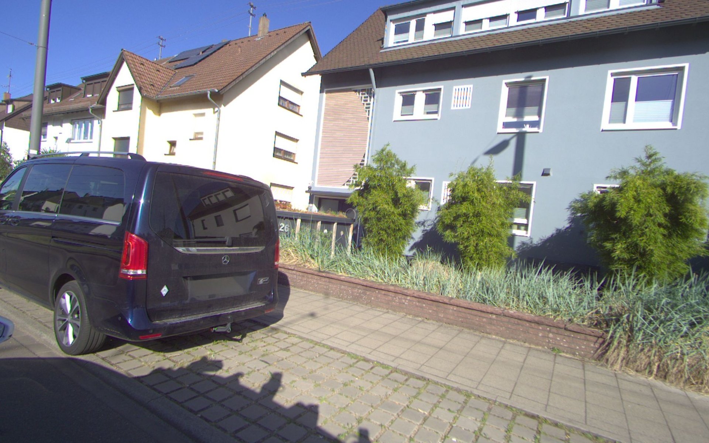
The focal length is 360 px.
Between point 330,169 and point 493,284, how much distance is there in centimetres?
939

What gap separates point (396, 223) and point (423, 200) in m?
1.39

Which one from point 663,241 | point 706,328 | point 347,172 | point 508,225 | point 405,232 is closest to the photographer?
point 706,328

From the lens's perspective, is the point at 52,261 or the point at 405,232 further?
the point at 405,232

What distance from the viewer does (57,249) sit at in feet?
11.4

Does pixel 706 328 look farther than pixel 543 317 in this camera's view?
No

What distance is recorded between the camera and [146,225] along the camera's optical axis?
3029 mm

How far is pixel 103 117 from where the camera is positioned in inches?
915

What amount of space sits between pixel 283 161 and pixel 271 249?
57.3 feet

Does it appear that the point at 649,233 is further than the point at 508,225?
No

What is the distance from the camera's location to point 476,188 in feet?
29.1

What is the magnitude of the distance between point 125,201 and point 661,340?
5616mm

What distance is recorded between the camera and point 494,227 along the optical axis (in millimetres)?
8592

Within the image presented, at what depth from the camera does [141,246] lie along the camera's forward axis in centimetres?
306

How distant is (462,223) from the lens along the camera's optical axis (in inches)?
354

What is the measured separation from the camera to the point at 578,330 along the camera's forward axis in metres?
4.59

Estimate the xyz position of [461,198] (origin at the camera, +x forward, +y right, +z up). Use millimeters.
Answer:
(8826, 2537, 774)

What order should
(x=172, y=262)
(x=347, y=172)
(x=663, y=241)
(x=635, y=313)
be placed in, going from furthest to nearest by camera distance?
(x=347, y=172), (x=663, y=241), (x=635, y=313), (x=172, y=262)

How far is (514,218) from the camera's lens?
921 centimetres

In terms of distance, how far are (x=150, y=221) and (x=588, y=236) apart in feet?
33.6

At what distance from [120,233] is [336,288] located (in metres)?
3.98

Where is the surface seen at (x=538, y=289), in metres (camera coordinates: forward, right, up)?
(5.40, 2.71, -0.83)

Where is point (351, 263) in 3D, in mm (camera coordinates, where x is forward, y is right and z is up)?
(6986, -81, -598)
